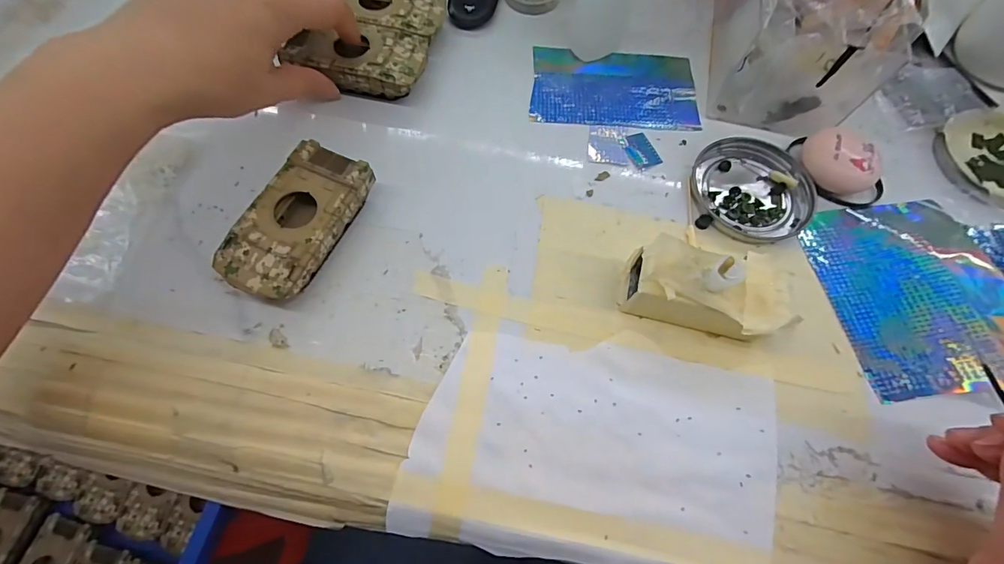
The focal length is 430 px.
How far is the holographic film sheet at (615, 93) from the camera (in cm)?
32.6
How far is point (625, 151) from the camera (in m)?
0.301
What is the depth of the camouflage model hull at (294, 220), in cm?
25.8
